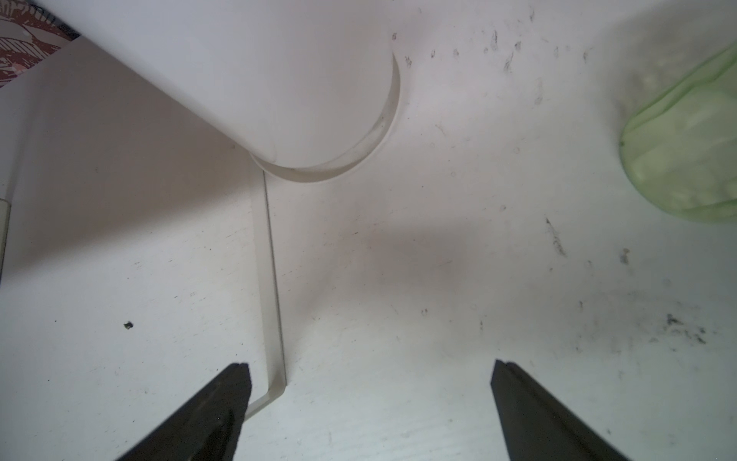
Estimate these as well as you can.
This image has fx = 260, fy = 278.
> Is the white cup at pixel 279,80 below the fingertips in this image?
no
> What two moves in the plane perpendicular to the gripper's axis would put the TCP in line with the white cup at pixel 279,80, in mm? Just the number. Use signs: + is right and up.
(-34, 91)
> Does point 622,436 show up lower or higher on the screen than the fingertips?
lower
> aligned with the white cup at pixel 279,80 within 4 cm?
no
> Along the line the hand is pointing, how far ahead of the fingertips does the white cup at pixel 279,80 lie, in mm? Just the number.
42
